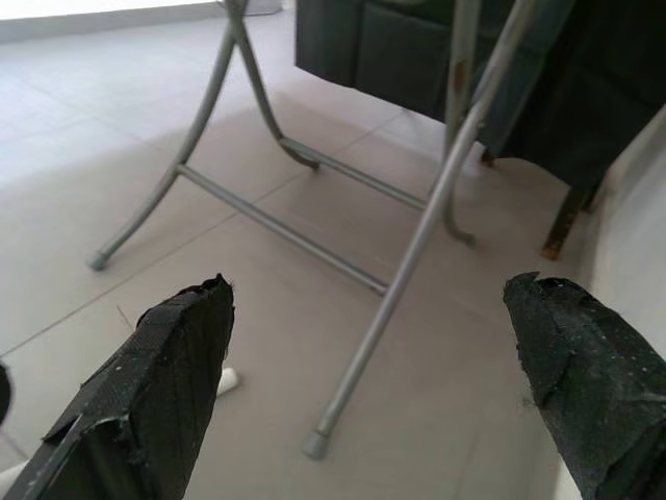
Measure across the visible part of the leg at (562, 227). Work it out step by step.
Real size ≈ 16.0 cm
Endpoints: (547, 258), (581, 191)
Apparent size = √((581 − 547)² + (258 − 191)²) = 75 px
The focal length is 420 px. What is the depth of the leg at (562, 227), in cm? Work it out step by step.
Distance = focal length × real size / apparent size = 420 × 16.0 / 75 = 89.6 cm
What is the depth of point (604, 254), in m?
0.798
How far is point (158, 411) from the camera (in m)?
0.065
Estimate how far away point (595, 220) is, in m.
0.968
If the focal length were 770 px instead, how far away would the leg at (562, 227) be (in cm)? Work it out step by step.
Distance = focal length × real size / apparent size = 770 × 16.0 / 75 = 164.3 cm
